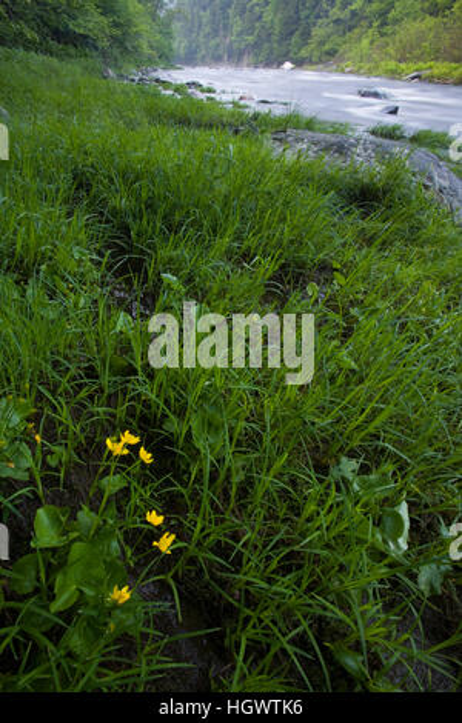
[request] For this image, determine the depth of the broad green leaf at column 396, row 528.
[reply] About 75.5 centimeters
